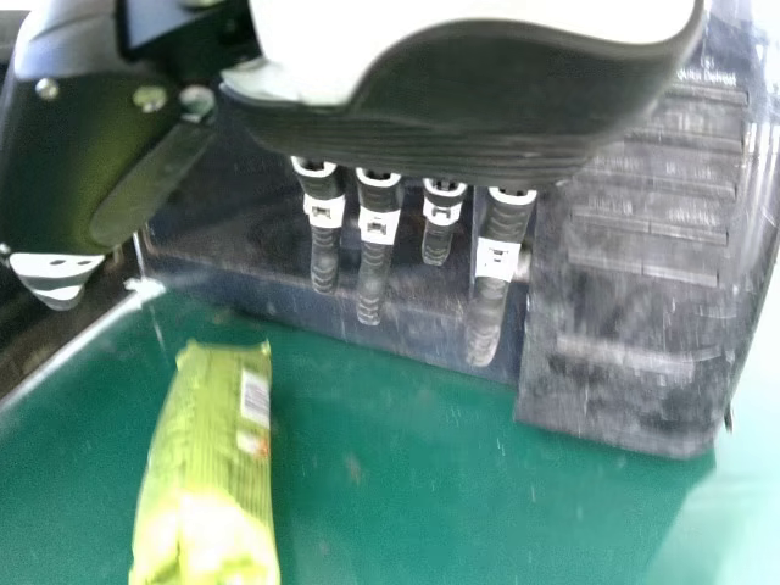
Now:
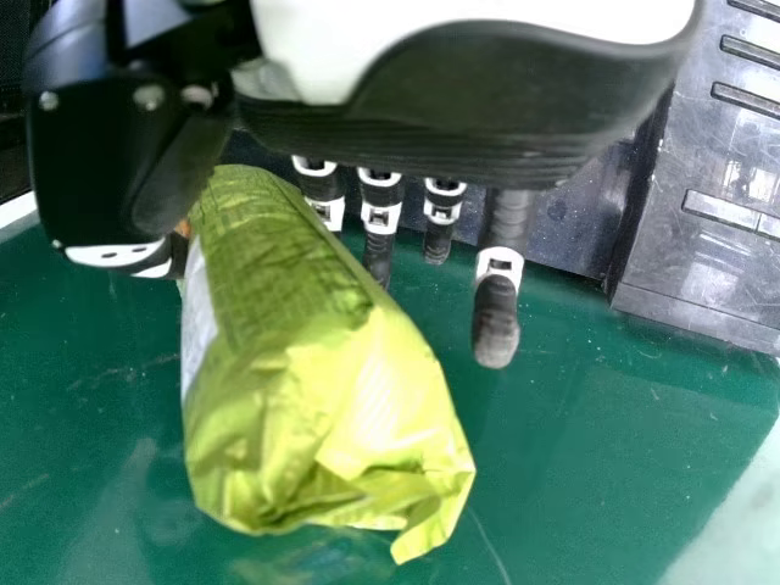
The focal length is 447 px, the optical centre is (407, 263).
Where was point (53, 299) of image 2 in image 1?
[116, 427]
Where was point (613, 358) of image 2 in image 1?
[503, 465]
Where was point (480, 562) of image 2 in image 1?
out of view
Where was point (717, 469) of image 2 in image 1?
[556, 561]
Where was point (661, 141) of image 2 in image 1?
[528, 300]
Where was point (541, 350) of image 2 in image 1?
[443, 460]
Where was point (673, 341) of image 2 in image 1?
[571, 444]
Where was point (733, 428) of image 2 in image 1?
[591, 526]
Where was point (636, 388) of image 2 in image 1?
[512, 491]
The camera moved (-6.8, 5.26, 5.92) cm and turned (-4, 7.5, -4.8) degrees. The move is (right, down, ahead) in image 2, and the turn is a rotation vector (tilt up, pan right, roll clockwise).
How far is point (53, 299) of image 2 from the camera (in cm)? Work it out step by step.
Same point in image 1: (116, 427)
Lens distortion: too large to triangulate
Depth by eye ≈ 13.7 cm
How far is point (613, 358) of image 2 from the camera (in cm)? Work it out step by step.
Same point in image 1: (503, 465)
Lens distortion: too large to triangulate
Depth by eye ≈ 16.0 cm
